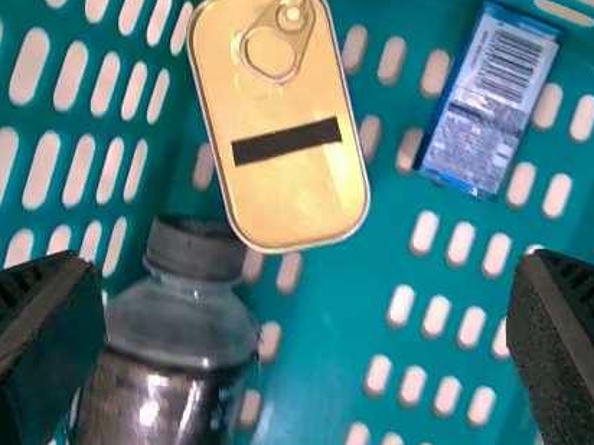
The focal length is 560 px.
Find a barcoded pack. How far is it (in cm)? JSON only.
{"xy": [475, 133], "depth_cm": 23.7}
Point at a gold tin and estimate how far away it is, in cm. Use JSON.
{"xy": [263, 46], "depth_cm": 21.3}
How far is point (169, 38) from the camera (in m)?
0.230
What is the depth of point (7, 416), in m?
0.079
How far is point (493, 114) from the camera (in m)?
0.236
